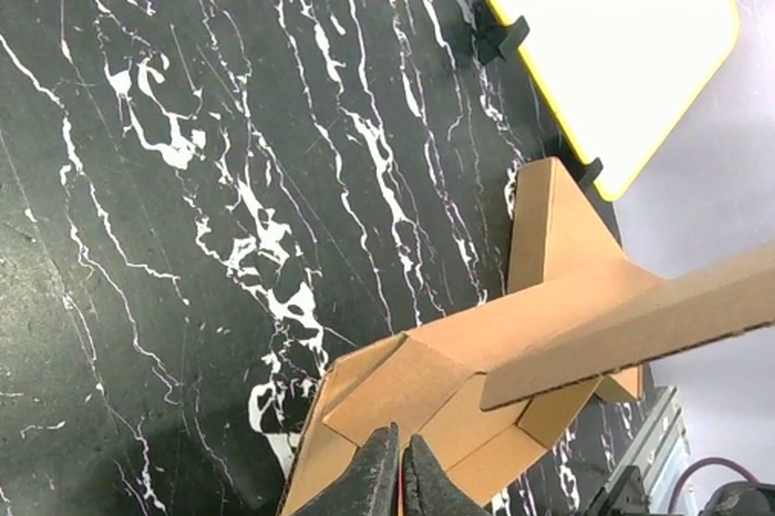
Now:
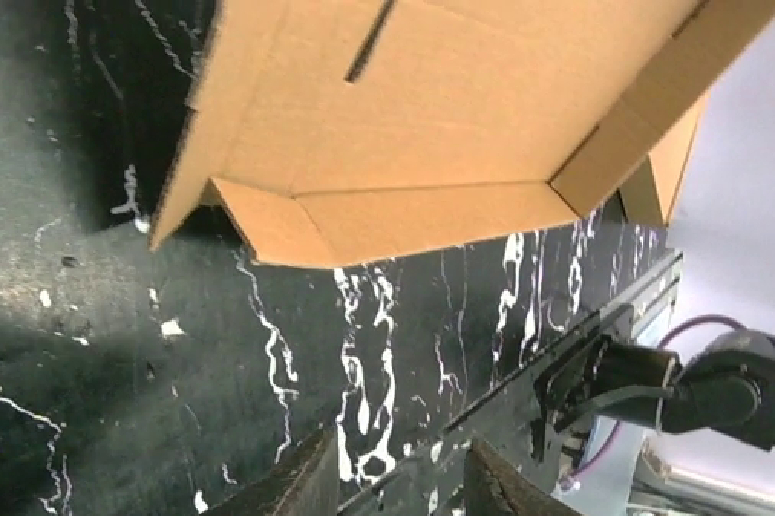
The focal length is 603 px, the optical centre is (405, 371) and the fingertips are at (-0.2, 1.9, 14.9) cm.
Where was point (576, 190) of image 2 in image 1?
[541, 426]
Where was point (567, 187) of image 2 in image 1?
[532, 425]
